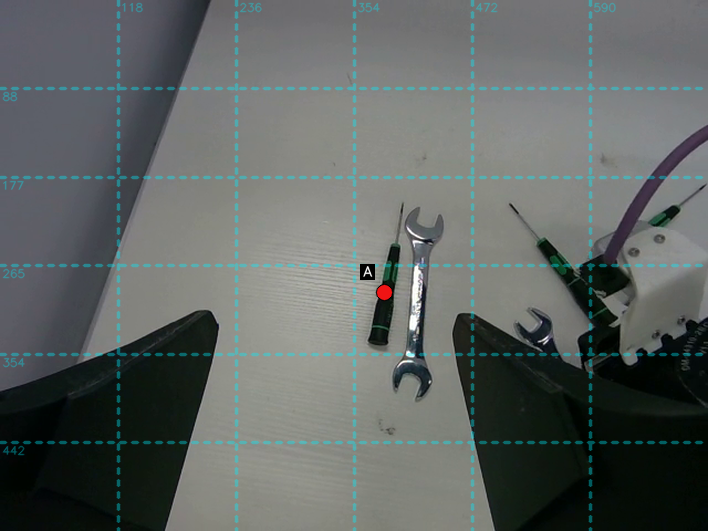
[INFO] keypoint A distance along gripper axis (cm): 15
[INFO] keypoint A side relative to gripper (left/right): right
